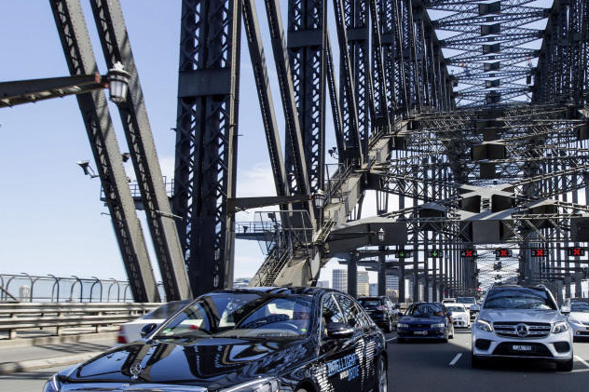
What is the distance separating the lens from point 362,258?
7077cm

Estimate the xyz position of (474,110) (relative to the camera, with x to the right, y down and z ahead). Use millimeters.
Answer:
(19698, -9342, 70738)

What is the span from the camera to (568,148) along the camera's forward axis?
4527cm

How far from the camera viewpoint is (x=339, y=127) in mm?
37338

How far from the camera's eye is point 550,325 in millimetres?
11687

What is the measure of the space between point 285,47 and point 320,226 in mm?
8787

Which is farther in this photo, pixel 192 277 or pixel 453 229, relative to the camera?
pixel 453 229

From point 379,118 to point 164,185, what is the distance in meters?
34.2

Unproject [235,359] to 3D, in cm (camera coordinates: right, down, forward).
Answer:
(-43, 121, 480)

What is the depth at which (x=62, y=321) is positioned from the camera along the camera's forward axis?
63.0 feet

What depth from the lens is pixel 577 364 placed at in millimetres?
13285

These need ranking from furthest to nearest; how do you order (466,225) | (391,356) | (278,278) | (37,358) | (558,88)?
(558,88), (466,225), (278,278), (391,356), (37,358)

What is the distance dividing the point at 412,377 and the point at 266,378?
7.45 meters

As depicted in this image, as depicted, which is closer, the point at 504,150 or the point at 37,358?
the point at 37,358

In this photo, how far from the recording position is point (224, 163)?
21291 mm

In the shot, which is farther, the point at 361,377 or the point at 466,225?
the point at 466,225

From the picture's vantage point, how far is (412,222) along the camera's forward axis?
37680 mm

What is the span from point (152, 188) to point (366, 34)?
27.4m

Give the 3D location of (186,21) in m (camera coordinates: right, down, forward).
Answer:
(-3.48, -5.66, 22.13)

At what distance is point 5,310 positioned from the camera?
17150mm

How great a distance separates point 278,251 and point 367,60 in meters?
18.5

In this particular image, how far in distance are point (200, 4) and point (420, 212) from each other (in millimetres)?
23051

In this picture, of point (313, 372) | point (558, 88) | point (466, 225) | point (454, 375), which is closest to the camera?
point (313, 372)
